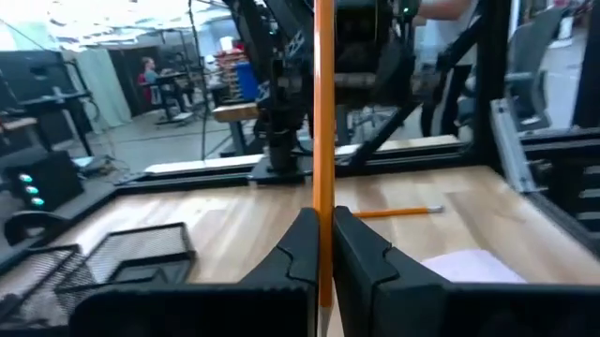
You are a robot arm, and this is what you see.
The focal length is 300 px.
**Please tell me the depth of point (270,106) as seen from the camera. In cm, please. Just the number.**
53.2

**What distance separates point (24,265) from point (100,131), in cm? Just the number.**
468.9

**i need the depth for point (286,223)
In cm, please. Just the number.**
45.0

**Which is the far one, point (291,32) or point (54,157)?**
point (54,157)

**Which is further into the scene, point (100,131) or point (24,265)?**
point (100,131)

**Compute the norm of the vector from point (451,184) to point (286,223). In cm, please. Just the number.**
26.8

